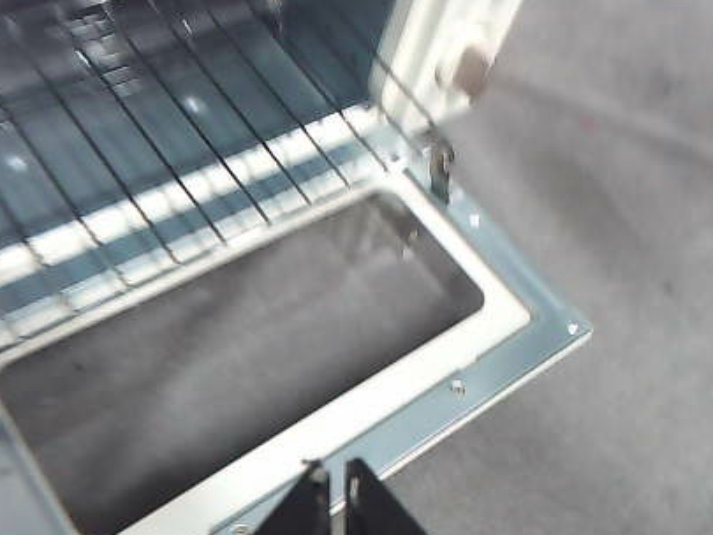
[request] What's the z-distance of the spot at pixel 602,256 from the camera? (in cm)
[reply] 49.2 cm
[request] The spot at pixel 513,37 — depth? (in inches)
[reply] 23.2 in
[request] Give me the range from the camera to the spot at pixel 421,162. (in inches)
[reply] 17.7 in
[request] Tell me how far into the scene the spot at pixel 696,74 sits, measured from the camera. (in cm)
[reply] 61.5 cm
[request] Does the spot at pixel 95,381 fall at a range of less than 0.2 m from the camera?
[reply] no
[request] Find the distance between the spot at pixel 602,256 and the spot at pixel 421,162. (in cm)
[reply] 13.2 cm
